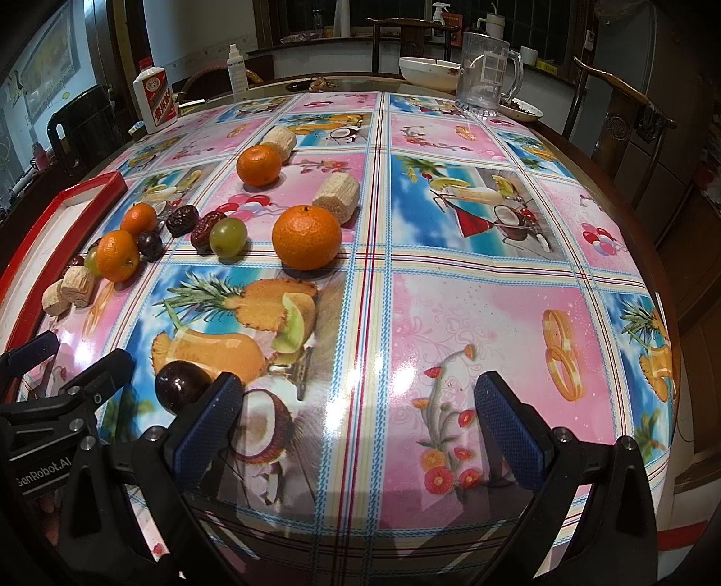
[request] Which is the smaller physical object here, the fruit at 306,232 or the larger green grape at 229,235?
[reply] larger green grape
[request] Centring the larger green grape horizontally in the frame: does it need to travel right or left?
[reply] right
